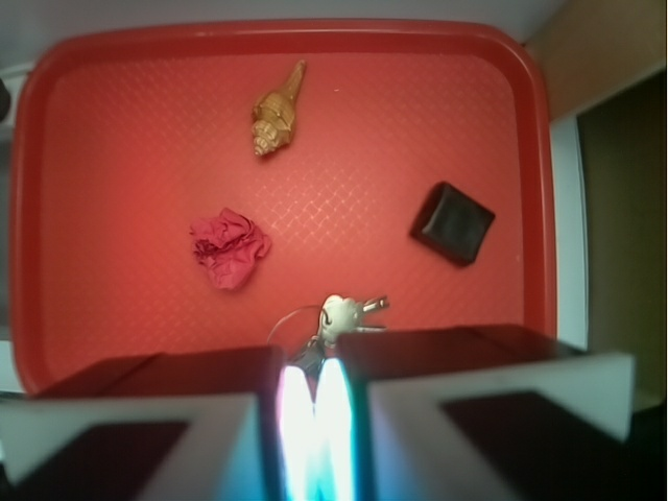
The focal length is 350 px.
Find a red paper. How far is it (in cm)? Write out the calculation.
Location: (228, 242)
Edges: (197, 220), (251, 270)
Apparent size = sqrt((251 - 197)**2 + (270 - 220)**2) = 74 px
Real size ~ 5.1 cm
Distance from the camera = focal length * real size / apparent size = 350 * 5.1 / 74 = 24.1 cm
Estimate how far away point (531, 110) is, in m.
0.24
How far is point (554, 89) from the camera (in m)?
0.24
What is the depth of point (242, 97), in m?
0.24
